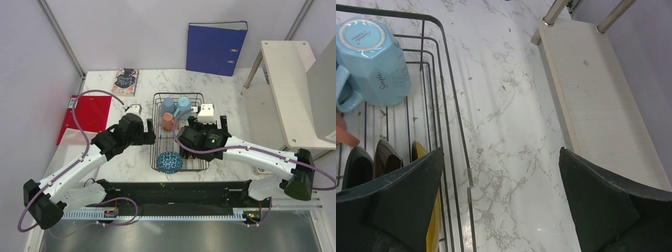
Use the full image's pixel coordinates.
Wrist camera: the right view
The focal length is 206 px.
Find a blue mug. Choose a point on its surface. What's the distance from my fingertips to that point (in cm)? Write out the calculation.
Where the fingertips would meet: pixel (500, 155), depth ≈ 14.9 cm
Blue mug: pixel (373, 60), depth ≈ 23.9 cm
Ahead = object depth − fingertip depth = 23.9 − 14.9 = 9.0 cm
Right of the fingertips ≈ -15.1 cm
Down from the fingertips ≈ -9.9 cm
Distance = √(ahead² + right² + down²) = √(9.0² + (-15.1)² + (-9.9)²) = 20.2 cm
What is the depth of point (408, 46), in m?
0.405
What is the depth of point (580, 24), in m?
0.508
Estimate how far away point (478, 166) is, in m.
0.363
